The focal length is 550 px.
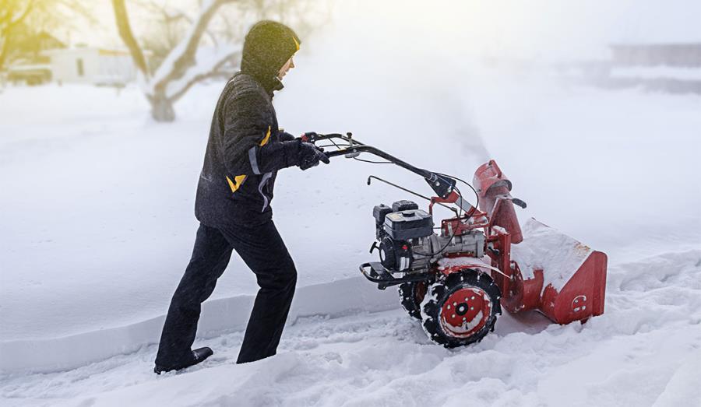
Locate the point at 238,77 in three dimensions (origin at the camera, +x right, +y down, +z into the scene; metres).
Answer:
(-0.52, -0.59, 2.57)

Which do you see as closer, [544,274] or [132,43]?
[544,274]

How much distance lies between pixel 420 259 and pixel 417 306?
37cm

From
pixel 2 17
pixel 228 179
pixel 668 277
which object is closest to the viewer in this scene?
pixel 228 179

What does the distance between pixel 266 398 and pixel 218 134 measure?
4.12ft

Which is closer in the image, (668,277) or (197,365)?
(197,365)

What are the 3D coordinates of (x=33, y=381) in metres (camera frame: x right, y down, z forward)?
(-1.72, 0.97, 2.99)

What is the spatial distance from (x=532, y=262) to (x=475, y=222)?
452 millimetres

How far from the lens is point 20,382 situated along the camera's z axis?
2996mm

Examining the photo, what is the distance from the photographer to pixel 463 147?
21.9 ft

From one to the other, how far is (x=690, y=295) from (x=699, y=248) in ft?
3.59

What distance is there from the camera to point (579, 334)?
3115 millimetres

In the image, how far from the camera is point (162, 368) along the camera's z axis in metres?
2.96

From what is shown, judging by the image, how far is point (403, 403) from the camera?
2520mm

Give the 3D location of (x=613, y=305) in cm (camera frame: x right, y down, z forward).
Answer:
(166, 64, 348)

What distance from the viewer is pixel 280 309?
280 centimetres

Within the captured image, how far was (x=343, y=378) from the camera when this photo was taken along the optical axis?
2.78m

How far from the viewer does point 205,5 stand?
11.3 m

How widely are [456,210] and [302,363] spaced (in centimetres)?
122

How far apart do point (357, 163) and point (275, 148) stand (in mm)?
4026

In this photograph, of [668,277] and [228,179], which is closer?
[228,179]

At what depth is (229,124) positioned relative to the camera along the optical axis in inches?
97.0

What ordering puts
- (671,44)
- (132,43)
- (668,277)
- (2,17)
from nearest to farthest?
1. (668,277)
2. (132,43)
3. (2,17)
4. (671,44)
